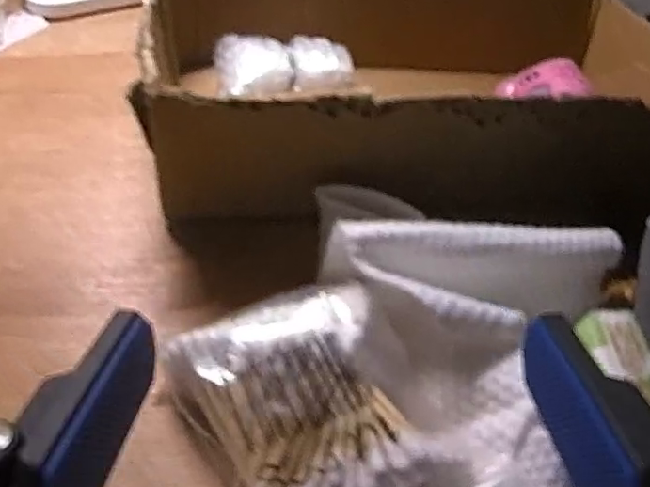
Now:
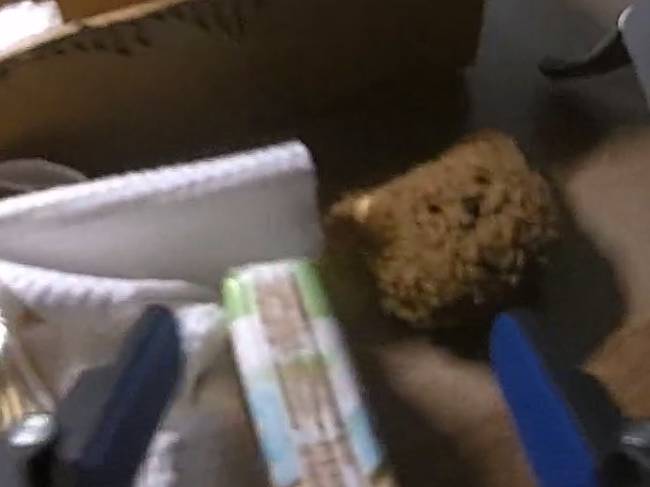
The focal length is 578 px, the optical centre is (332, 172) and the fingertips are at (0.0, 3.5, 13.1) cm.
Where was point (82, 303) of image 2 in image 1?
[479, 322]
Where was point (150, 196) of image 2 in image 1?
[518, 246]
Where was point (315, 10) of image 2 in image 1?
[602, 129]
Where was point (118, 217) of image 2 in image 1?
[489, 257]
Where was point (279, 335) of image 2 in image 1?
[626, 360]
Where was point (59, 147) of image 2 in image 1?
[377, 182]
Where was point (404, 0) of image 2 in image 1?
[649, 135]
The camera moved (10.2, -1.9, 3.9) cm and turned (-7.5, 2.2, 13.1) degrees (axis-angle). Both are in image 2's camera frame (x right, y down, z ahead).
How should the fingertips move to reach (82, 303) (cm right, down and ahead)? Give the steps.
Match in image 1: (479, 322)
Lens distortion: too large to triangulate
Depth: about 12.5 cm
Right of the camera: about -5.9 cm
Down from the camera: about 3.1 cm
From the fingertips = (right, down, depth) - fingertips = (-5.9, 3.1, 12.5) - (0.0, 3.5, 13.1) = (-5.9, -0.4, -0.6) cm
Is that point where the fingertips would close? no
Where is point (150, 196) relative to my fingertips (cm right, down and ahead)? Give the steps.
Match in image 1: (518, 246)
Lens distortion: small
Corrected for the turn = (518, 246) rotated by (7.5, -2.2, -13.1) degrees = (497, 129)
Shift in x = 497 - 150 = 347 px
Pixels from centre = 497 - 332 = 165 px
Depth = (focal length * move right - pixels from centre * move ahead) / shift = (578 * 10.2 - 165 * 3.9) / 347 = (5895.6 - 643.5) / 347 = 5252.1 / 347 = 15.1 cm
Right of the camera: about -5.0 cm
Down from the camera: about 0.7 cm
From the fingertips = (right, down, depth) - fingertips = (-5.0, 0.7, 15.1) - (0.0, 3.5, 13.1) = (-5.0, -2.8, 2.0) cm
Is that point where the fingertips would close? no
